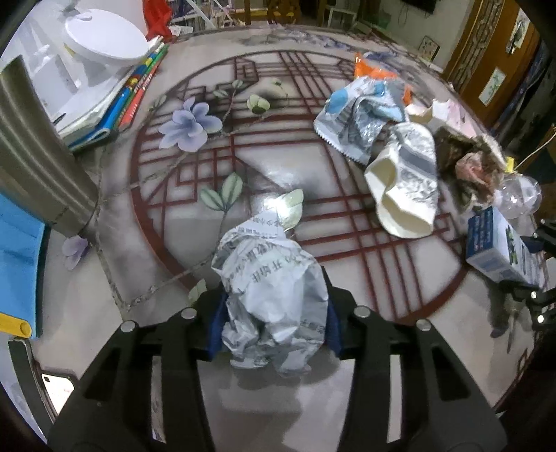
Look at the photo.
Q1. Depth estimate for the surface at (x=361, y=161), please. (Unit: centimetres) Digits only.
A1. 18.2

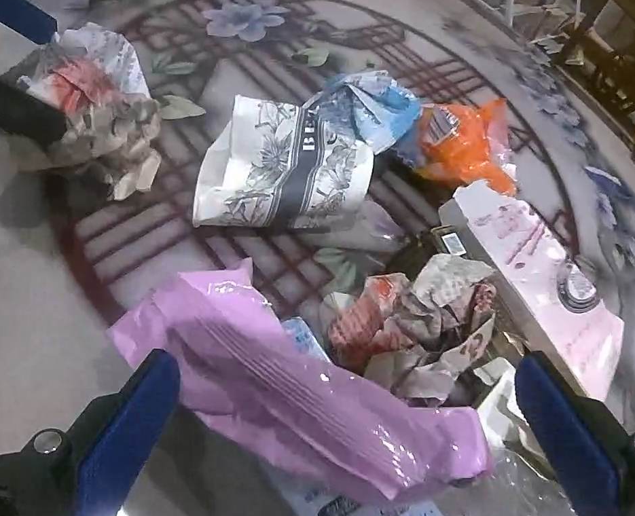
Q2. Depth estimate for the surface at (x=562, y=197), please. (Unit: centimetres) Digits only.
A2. 33.3

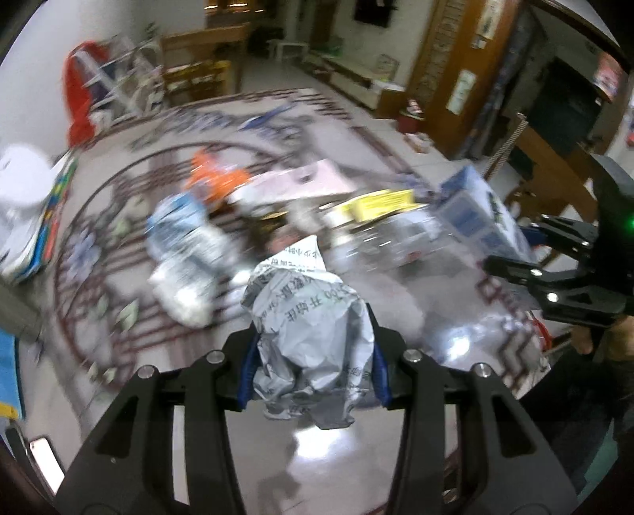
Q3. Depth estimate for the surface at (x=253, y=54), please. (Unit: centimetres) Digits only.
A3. 368.2

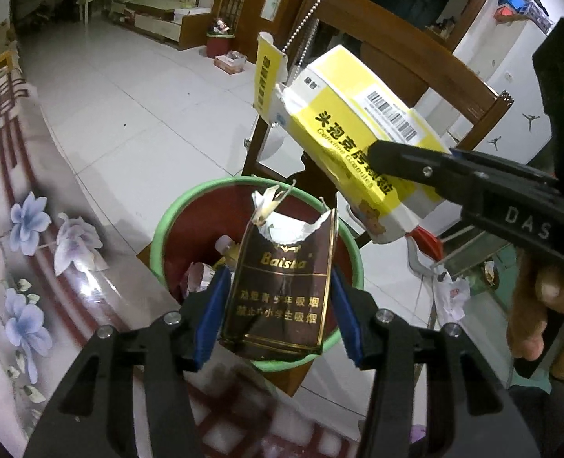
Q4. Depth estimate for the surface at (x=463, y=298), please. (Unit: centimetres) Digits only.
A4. 110.7

